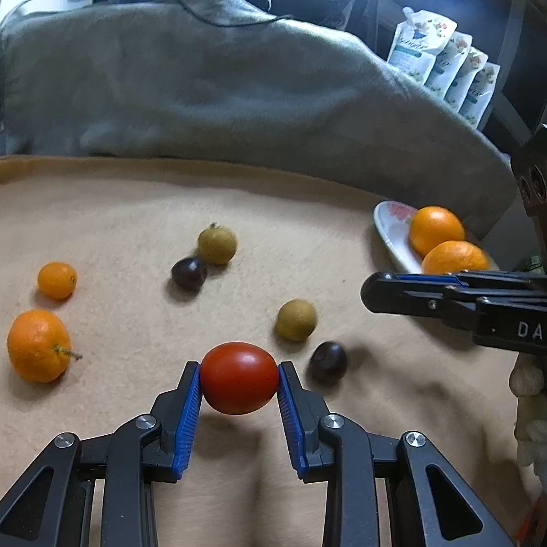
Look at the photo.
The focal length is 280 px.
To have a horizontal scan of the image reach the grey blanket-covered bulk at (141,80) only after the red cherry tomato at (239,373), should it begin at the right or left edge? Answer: Right.
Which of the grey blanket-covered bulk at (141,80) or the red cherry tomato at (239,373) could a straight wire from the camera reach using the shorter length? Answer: The red cherry tomato.
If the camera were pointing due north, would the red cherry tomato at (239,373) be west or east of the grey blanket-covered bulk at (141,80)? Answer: East.
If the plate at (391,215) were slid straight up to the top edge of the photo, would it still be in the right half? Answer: Yes.
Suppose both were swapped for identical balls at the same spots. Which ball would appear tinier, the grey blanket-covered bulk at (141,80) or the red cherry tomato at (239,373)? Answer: The grey blanket-covered bulk.
